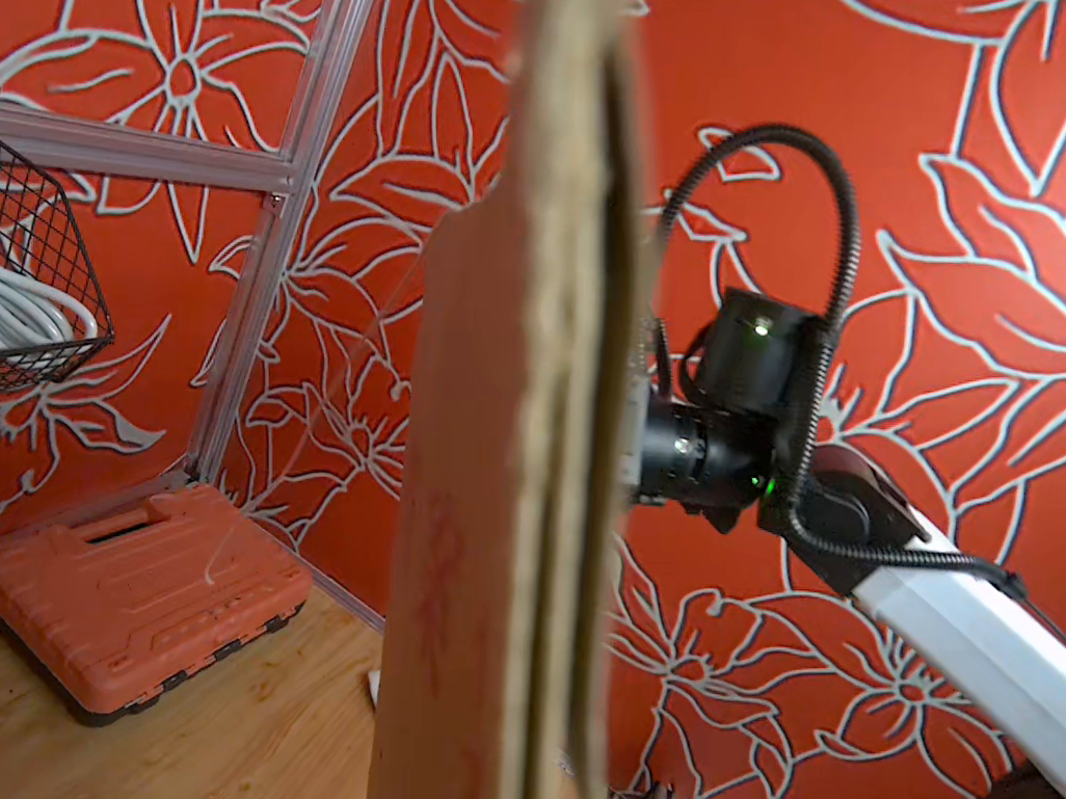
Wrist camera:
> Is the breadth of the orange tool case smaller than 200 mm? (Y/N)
N
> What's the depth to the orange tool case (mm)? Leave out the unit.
663
